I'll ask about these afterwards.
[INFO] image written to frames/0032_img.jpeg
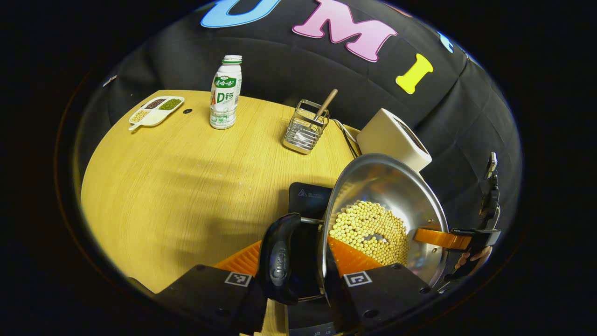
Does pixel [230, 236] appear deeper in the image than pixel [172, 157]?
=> No.
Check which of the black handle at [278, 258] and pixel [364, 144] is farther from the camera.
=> Pixel [364, 144].
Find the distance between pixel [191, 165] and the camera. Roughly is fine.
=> 224 mm.
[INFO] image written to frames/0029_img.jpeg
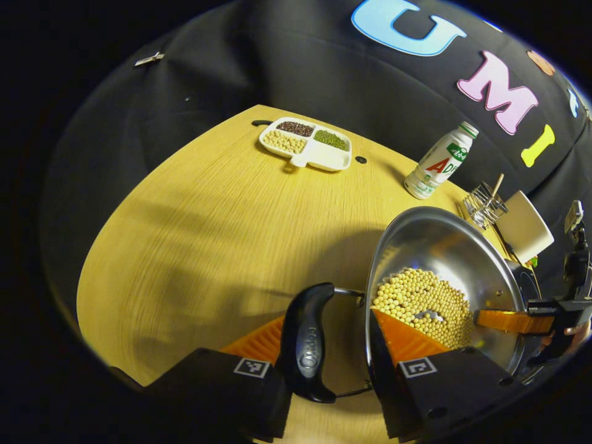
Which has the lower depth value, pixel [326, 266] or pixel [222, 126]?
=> Pixel [326, 266].
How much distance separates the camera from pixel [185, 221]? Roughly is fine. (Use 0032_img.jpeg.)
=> 163 mm.
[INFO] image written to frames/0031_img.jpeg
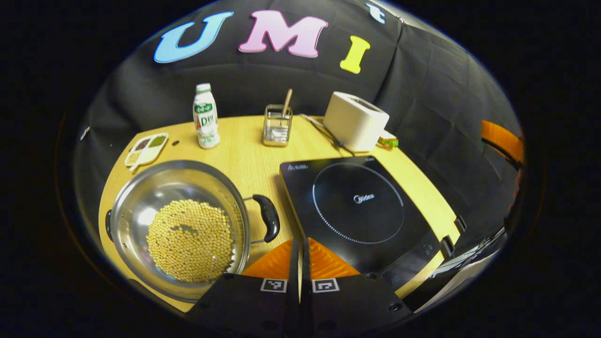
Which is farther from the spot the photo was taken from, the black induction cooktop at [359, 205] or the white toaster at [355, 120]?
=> The white toaster.
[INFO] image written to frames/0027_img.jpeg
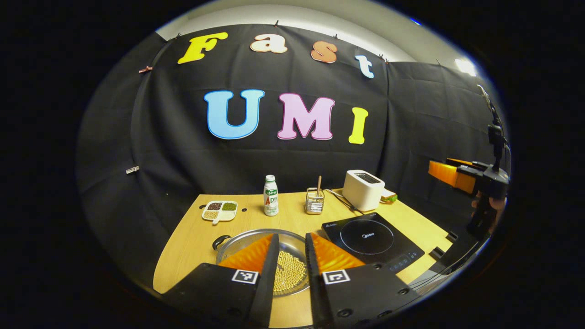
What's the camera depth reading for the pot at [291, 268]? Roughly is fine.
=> 327 mm.
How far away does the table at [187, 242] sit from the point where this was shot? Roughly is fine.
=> 349 mm.
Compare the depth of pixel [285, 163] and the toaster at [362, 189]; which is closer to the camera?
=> The toaster at [362, 189].
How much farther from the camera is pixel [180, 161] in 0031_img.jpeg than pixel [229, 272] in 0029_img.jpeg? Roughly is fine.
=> 51 mm.
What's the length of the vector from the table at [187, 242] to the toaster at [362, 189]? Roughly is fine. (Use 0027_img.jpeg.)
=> 753 mm.
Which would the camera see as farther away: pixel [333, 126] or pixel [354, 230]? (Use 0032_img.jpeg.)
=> Pixel [333, 126].
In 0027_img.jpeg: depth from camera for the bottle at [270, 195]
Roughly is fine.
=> 570 mm.
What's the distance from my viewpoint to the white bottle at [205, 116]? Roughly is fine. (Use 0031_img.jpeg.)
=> 287 mm.
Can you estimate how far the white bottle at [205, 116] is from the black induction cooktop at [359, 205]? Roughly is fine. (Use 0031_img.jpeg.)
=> 397 mm.
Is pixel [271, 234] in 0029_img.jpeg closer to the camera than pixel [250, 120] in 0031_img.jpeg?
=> Yes.
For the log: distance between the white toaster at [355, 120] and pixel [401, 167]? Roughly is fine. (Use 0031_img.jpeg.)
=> 240 mm.
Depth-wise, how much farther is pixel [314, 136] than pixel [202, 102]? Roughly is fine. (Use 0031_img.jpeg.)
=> 226 mm.
